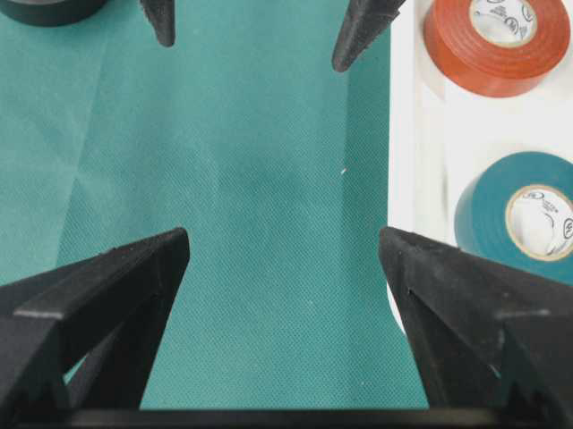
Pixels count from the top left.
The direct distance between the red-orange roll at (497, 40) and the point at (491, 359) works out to 272 mm.
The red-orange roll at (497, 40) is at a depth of 317 mm.
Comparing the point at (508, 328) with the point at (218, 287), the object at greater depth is the point at (218, 287).
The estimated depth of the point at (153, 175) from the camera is 279 mm.
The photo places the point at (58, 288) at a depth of 101 mm.
